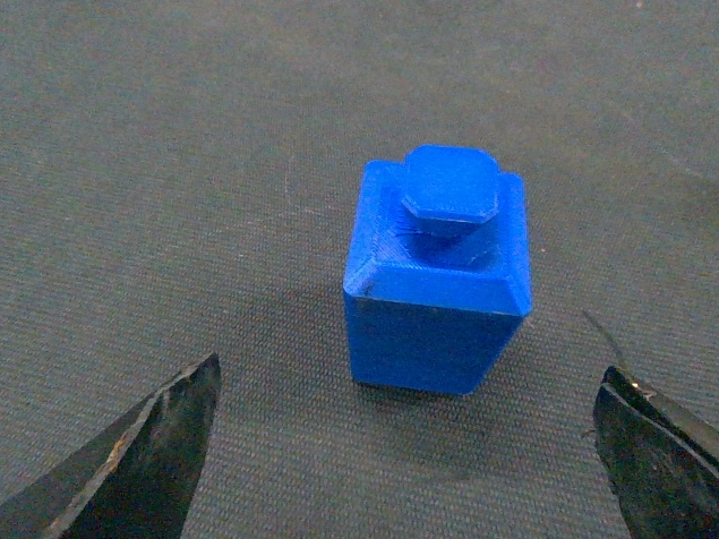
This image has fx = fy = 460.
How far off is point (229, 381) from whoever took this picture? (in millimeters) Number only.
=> 173
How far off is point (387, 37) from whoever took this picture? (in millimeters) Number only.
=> 297
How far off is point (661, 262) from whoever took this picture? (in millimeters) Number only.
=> 200
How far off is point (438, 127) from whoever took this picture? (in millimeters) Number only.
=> 248
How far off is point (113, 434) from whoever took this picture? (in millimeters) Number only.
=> 74
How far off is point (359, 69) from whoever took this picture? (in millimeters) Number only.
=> 277
